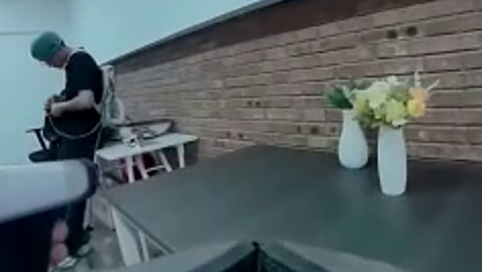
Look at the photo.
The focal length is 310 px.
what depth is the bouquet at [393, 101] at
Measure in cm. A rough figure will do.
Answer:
approx. 71 centimetres
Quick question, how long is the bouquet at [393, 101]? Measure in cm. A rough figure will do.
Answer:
approx. 18 centimetres
